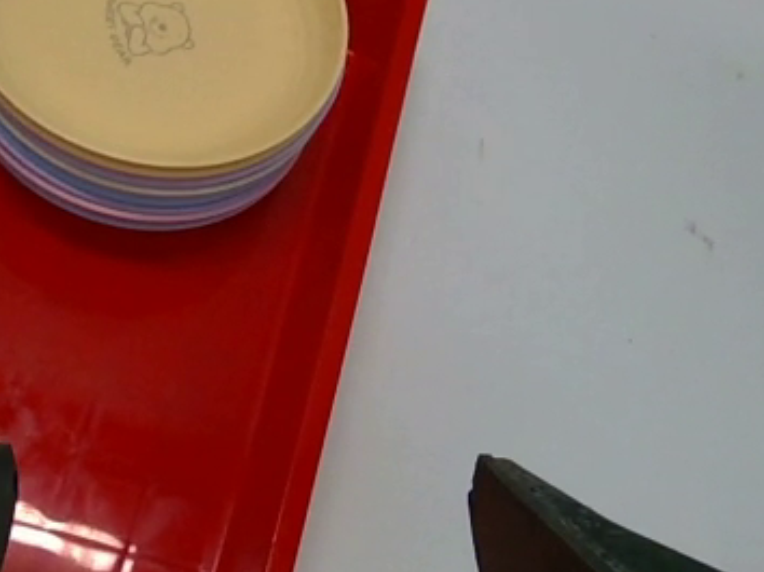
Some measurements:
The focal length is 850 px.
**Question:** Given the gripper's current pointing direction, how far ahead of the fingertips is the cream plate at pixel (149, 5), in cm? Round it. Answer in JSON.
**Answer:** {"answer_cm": 35}

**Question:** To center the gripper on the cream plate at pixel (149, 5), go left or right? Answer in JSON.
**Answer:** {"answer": "left"}

